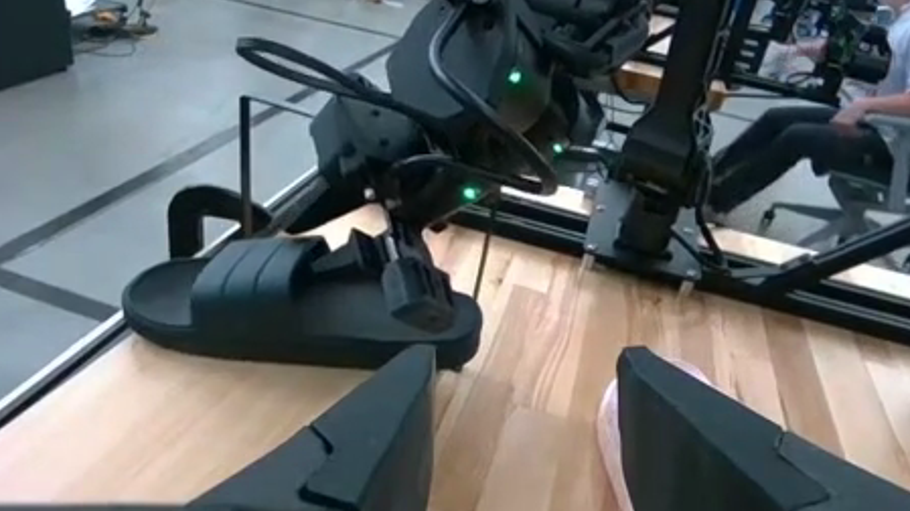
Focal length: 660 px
how much sideways and how much vertical for the gripper to target the pink slide
[cm]
8 cm to the right; 24 cm down
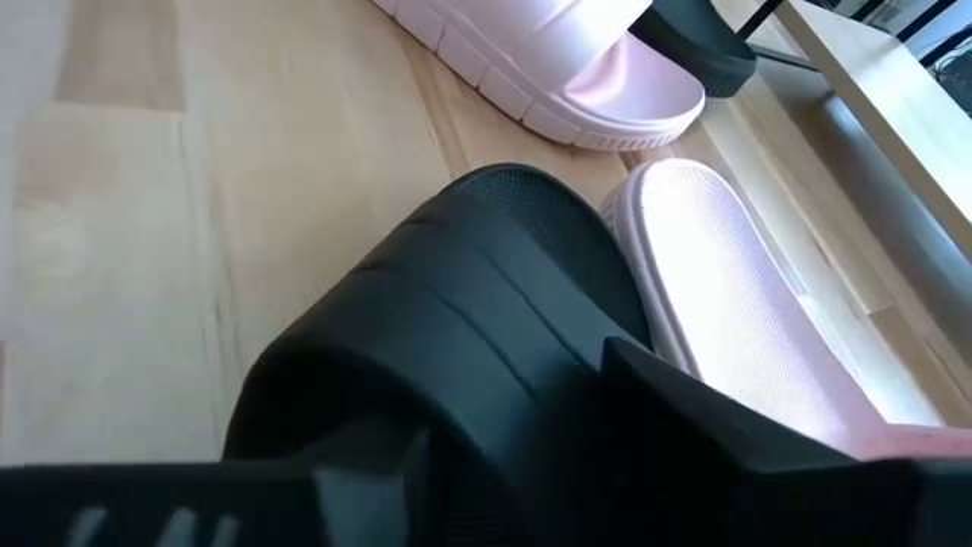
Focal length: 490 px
how much sideways and how much vertical for the gripper to target the black slide @ (679, 28)
[cm]
10 cm to the right; 9 cm up
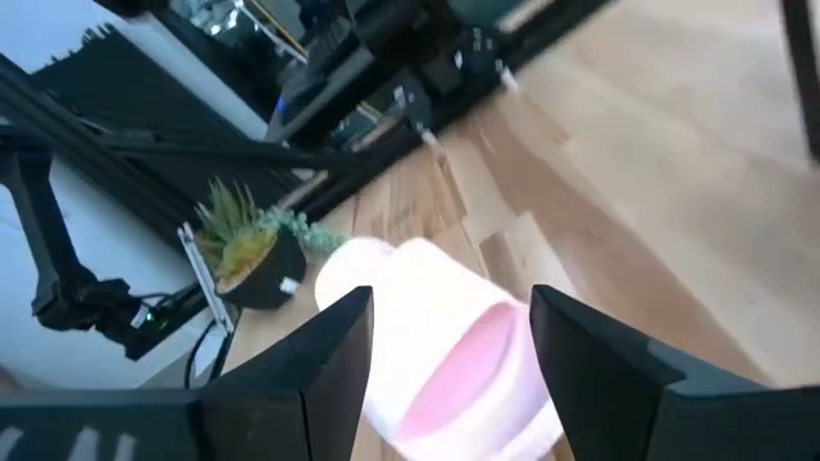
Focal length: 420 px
how much sideways and how much vertical for the gripper to target the pink slide
[cm]
1 cm to the right; 10 cm down
